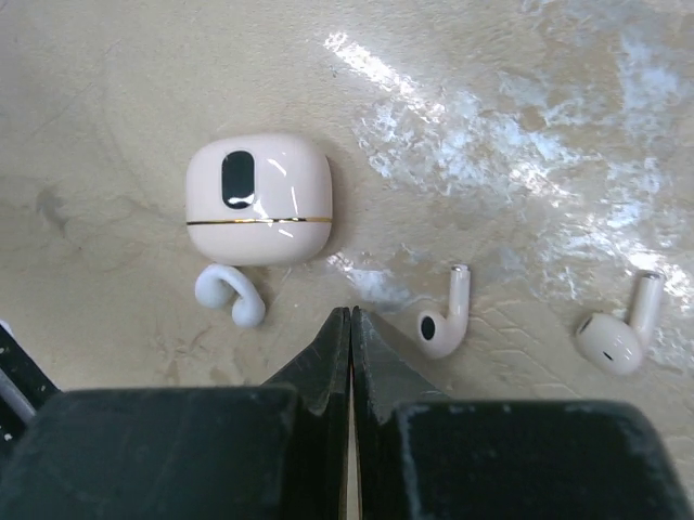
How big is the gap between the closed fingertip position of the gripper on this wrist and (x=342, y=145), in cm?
6.1

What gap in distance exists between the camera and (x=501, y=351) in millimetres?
139

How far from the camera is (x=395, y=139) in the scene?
14.5 cm

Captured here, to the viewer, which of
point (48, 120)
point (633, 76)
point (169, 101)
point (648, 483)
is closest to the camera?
point (648, 483)

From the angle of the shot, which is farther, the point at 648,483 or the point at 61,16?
the point at 61,16

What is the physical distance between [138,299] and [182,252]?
0.032 metres

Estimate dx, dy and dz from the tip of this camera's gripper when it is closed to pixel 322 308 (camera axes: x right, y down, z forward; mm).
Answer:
(-11, -3, 8)

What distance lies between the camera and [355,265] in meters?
0.152

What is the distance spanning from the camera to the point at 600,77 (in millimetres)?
125

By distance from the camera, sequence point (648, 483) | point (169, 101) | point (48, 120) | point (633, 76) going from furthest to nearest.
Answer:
point (48, 120) → point (169, 101) → point (633, 76) → point (648, 483)

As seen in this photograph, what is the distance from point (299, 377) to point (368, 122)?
0.096m

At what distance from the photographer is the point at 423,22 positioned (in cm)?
13.9

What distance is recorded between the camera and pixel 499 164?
13.5cm

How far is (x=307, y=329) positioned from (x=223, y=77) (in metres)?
0.102

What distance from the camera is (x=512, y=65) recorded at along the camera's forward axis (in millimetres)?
132

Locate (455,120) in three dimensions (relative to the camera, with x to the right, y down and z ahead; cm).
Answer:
(3.3, -4.7, 13.8)

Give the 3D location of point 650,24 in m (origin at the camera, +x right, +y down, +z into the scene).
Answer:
(0.084, -0.069, 0.120)

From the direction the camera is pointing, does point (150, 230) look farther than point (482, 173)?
Yes

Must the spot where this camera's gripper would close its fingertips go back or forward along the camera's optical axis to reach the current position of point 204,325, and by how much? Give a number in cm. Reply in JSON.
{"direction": "forward", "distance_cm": 2.4}

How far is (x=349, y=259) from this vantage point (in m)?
0.153

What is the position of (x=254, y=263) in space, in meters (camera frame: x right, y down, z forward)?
(-0.034, -0.001, 0.142)

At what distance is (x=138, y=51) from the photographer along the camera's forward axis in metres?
0.174

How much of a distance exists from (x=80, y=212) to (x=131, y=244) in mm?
32

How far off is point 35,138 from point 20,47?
42 millimetres

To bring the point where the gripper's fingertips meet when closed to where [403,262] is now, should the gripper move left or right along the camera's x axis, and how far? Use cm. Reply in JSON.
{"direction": "right", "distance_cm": 1.8}

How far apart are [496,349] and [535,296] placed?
0.84 inches

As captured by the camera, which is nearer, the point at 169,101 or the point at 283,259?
the point at 283,259
